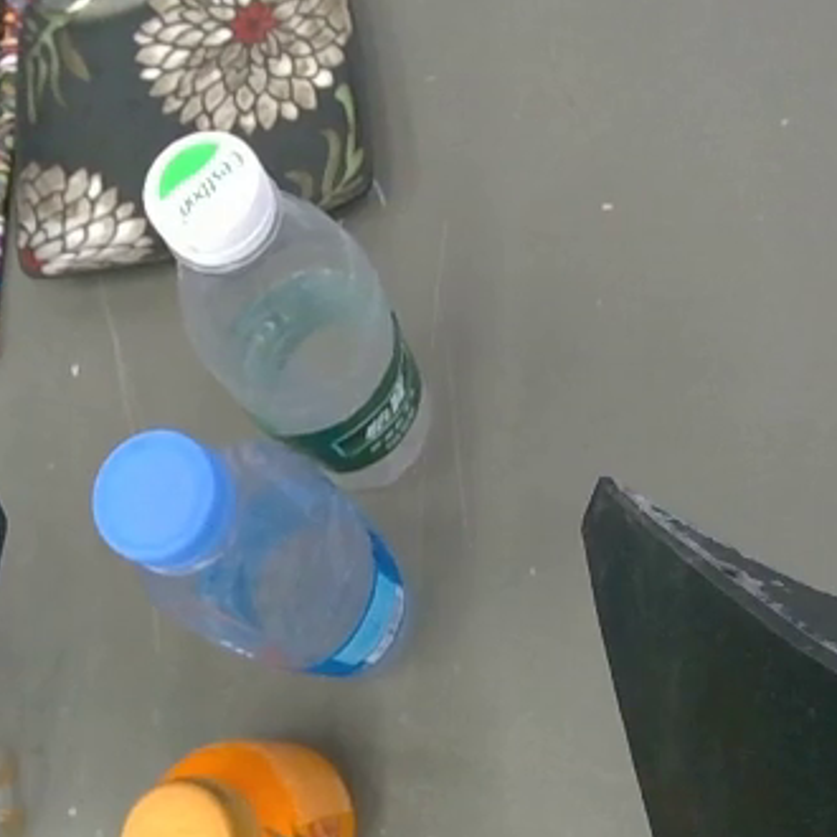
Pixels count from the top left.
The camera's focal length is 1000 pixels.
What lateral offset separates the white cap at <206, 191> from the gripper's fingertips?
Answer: 24 millimetres to the left
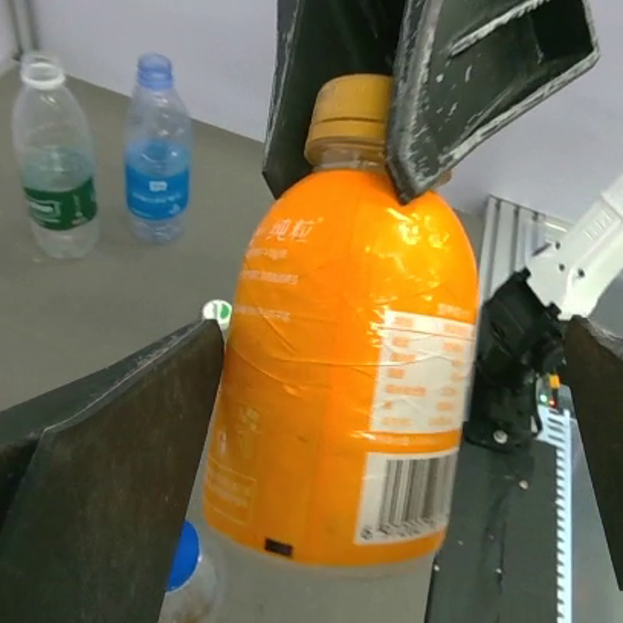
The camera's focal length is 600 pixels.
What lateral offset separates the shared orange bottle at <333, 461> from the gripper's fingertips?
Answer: 12 millimetres to the left
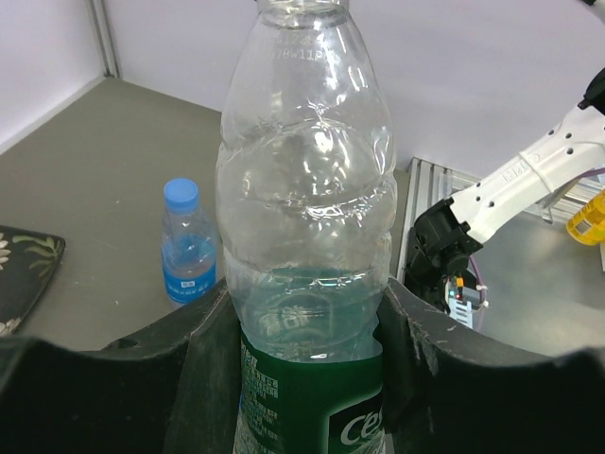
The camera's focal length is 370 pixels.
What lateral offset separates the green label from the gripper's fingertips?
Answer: 2 millimetres to the left
